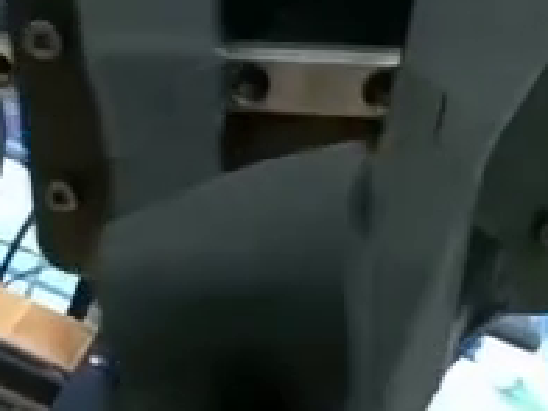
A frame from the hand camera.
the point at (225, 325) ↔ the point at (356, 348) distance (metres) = 0.013
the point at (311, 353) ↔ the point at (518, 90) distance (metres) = 0.048
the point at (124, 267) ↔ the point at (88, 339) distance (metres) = 0.555
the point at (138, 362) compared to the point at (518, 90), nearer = point at (138, 362)
